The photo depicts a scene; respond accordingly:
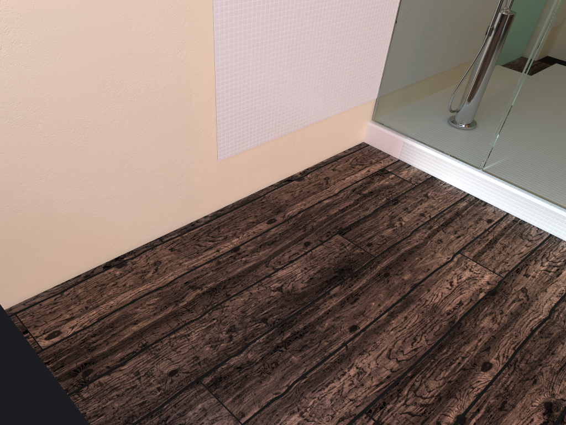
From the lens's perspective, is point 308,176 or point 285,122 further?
point 308,176

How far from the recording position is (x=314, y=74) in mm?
2148

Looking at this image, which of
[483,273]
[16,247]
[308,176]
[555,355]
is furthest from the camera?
[308,176]

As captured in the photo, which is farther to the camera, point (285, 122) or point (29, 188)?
point (285, 122)

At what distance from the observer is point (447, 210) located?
2.32 metres

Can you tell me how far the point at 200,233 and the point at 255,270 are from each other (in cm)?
32

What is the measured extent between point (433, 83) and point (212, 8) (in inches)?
47.2

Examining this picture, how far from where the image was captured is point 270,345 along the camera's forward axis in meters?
1.67

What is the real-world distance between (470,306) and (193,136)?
123cm

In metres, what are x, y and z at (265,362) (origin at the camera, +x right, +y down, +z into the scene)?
(-0.06, 0.43, 1.62)

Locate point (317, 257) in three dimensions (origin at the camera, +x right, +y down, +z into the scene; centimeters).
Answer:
(14, 10, 201)

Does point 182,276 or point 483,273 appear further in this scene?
point 483,273

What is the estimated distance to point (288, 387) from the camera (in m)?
1.56

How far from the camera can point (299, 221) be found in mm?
2187

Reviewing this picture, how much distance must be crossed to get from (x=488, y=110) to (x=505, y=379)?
1.20m

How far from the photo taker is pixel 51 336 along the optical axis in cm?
164

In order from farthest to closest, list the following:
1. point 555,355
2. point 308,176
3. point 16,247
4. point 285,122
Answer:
point 308,176 → point 285,122 → point 555,355 → point 16,247

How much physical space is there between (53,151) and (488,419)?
1567 mm

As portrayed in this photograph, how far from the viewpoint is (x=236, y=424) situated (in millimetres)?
1458

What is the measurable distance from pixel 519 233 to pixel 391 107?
901 millimetres

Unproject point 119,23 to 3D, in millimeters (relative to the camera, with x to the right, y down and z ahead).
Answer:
(-473, -601, 1413)

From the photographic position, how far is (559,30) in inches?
73.4

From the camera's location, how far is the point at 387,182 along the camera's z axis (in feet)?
8.12
